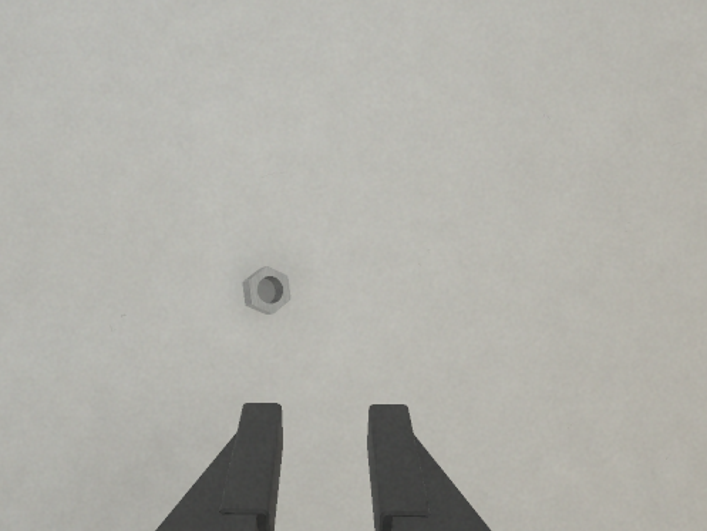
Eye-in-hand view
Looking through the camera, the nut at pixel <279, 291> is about 16.0cm away.
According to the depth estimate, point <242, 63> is 16.7cm from the camera.
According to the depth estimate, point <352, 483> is 16.9cm from the camera.
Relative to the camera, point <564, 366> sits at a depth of 22.6cm.
